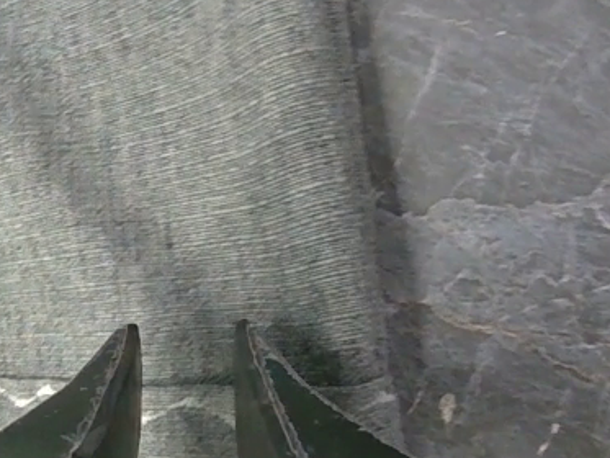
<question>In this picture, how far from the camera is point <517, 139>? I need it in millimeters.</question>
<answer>It's about 149 mm away.</answer>
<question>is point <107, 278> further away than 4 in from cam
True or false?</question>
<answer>true</answer>
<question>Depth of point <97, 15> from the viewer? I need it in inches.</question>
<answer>Looks like 6.8 in.</answer>
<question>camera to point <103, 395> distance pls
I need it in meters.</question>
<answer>Roughly 0.099 m from the viewpoint.</answer>
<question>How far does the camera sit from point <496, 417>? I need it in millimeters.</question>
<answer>Roughly 151 mm from the viewpoint.</answer>
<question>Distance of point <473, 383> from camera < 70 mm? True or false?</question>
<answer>false</answer>
